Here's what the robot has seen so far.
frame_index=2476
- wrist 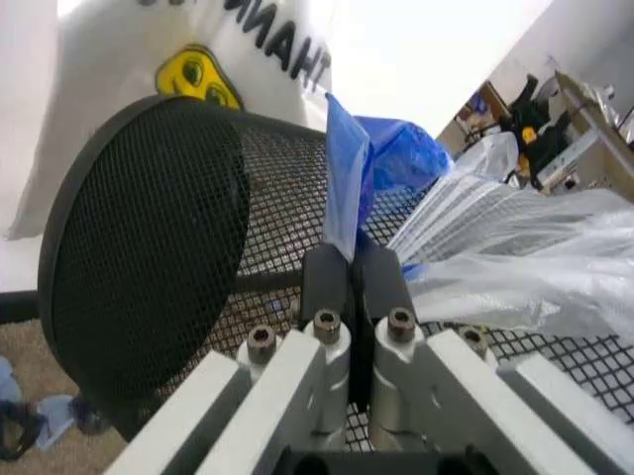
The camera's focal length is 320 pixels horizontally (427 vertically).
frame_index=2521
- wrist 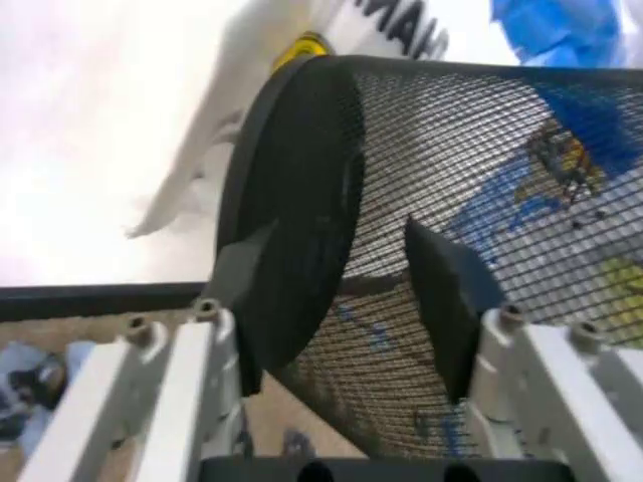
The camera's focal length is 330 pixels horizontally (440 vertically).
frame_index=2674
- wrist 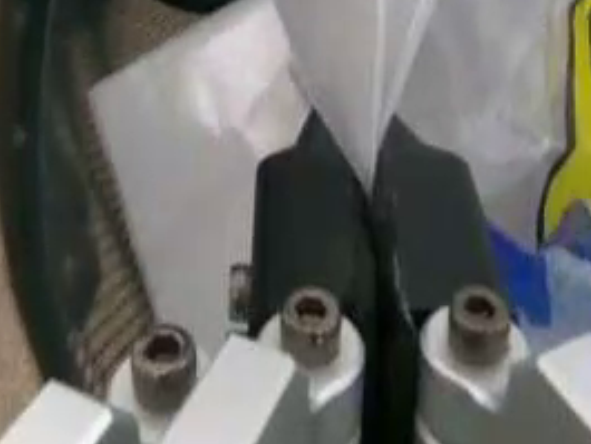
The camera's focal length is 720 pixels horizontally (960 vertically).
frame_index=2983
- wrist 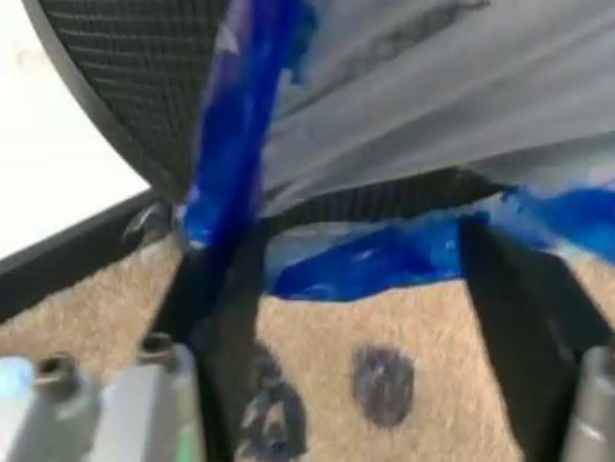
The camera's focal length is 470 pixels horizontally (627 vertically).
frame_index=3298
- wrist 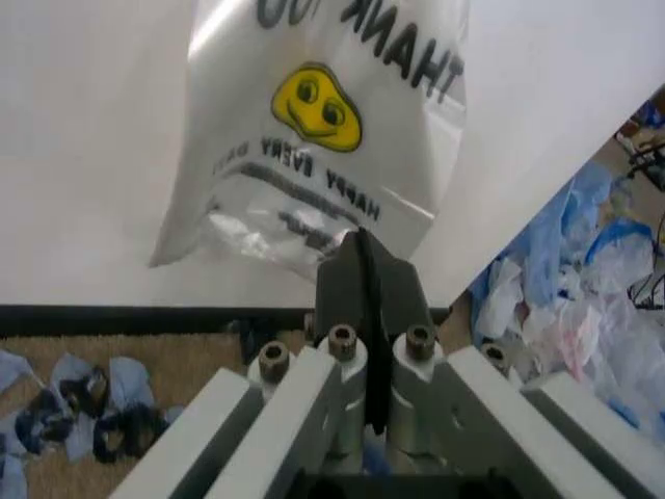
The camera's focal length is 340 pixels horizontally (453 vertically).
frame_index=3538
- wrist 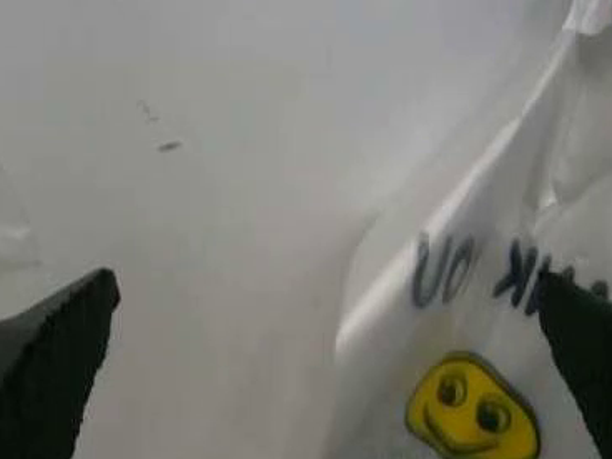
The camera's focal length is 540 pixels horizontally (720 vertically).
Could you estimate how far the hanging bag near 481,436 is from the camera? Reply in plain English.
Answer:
Roughly 37.6 cm from the viewpoint.
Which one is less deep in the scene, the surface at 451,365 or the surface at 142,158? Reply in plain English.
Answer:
The nearer one is the surface at 142,158.
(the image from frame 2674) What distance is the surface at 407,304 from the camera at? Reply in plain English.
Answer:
That's 10.0 cm.
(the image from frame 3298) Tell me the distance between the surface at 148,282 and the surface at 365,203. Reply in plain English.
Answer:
Somewhere around 29.2 cm.
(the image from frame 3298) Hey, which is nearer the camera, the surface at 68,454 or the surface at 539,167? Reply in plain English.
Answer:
It looks like the surface at 68,454 is nearer.
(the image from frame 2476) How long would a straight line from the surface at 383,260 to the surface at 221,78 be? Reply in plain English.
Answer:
roughly 26.6 cm
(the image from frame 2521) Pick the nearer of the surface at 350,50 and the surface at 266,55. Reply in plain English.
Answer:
The surface at 266,55 is closest.
